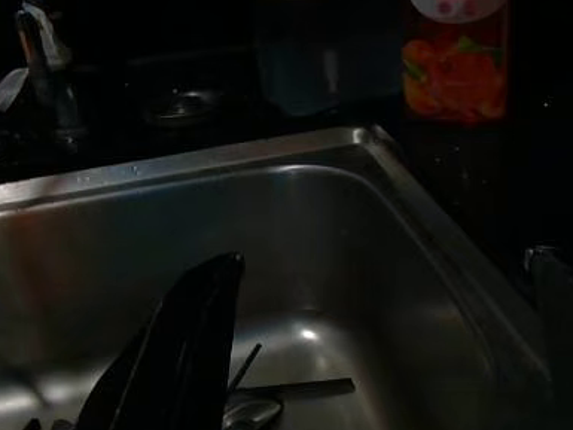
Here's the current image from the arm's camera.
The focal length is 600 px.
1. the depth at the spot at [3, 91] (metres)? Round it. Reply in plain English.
The range from the camera to the spot at [3, 91] is 0.53 m.
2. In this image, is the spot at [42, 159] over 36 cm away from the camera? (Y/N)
Y
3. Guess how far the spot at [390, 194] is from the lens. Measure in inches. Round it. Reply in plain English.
The distance from the camera to the spot at [390, 194] is 18 in.
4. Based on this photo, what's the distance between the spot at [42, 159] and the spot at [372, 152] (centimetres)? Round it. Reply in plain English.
Going straight from the spot at [42, 159] to the spot at [372, 152] covers 30 cm.
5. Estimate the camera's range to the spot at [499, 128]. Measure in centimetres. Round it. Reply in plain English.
The camera is separated from the spot at [499, 128] by 48 cm.
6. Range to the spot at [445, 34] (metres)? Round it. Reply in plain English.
Along the camera's viewing axis, the spot at [445, 34] is 0.46 m out.
